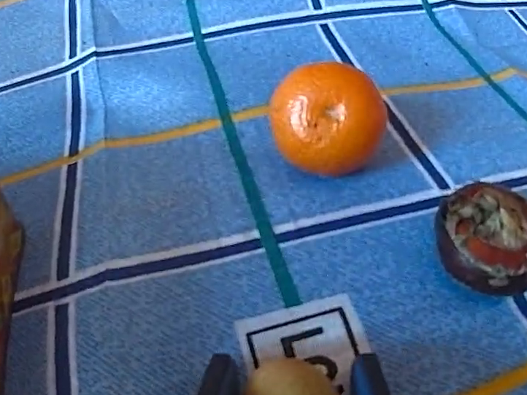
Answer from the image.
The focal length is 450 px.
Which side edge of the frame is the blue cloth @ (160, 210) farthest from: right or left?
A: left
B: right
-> B
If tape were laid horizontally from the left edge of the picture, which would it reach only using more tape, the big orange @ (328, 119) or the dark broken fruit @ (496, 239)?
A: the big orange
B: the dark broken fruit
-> B
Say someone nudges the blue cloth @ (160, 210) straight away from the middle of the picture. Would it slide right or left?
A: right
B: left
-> B
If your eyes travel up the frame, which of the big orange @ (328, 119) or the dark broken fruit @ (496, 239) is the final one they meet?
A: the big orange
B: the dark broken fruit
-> A
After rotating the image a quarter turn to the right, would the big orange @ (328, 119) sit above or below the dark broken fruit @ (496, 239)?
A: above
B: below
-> A
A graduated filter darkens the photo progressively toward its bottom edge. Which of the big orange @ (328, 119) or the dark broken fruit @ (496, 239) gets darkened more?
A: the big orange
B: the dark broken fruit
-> B
